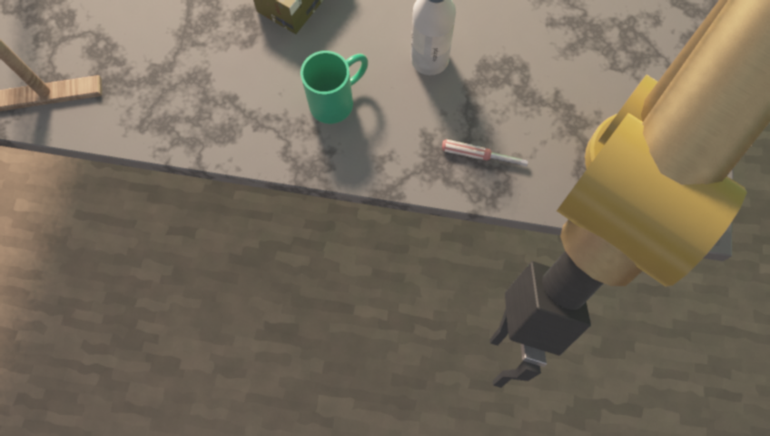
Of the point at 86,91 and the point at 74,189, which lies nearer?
the point at 86,91

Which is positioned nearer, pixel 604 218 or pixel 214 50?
pixel 604 218

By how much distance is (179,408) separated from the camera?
5.399 feet

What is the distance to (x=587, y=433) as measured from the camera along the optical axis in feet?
5.303

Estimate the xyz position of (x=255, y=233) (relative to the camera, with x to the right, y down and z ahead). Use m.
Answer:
(-0.342, 0.042, 1.779)

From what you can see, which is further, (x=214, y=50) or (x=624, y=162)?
(x=214, y=50)

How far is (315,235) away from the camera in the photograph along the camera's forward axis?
5.826 feet

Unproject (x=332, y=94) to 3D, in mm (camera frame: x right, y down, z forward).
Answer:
(-69, -164, 893)

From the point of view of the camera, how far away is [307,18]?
1024mm

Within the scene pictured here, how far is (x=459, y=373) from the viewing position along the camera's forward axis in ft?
5.455

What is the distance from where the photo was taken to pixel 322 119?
3.165 ft

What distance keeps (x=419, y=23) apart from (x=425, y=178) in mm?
210

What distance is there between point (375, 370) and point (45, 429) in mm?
811

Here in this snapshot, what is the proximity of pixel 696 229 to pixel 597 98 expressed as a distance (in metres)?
0.512

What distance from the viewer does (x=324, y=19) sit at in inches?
40.49

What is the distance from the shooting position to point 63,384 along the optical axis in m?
1.666

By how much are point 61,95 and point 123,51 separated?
0.112m
